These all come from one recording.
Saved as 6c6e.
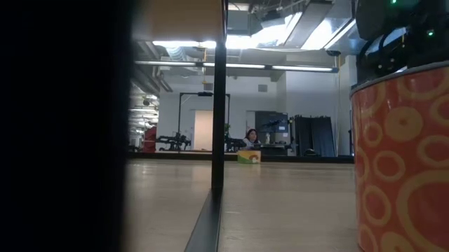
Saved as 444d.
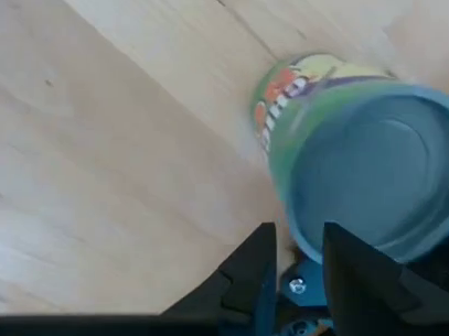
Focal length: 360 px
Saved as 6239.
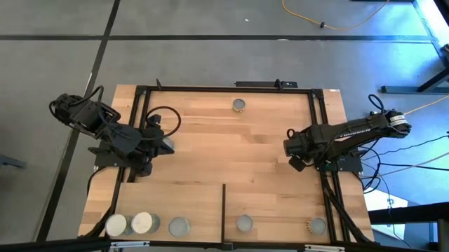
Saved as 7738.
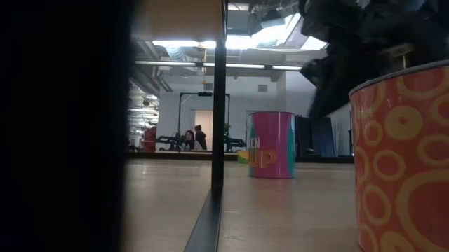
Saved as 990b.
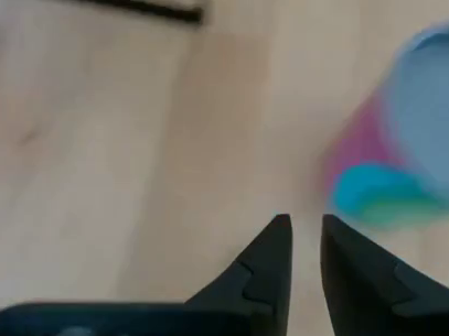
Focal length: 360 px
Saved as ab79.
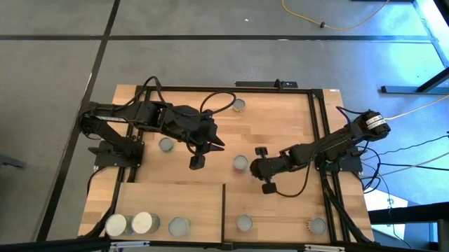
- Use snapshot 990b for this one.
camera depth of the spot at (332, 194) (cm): 17.9
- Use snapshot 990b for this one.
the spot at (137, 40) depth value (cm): 20.8
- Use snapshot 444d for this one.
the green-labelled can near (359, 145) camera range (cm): 11.3
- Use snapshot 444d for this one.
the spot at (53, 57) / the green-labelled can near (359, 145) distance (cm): 13.3
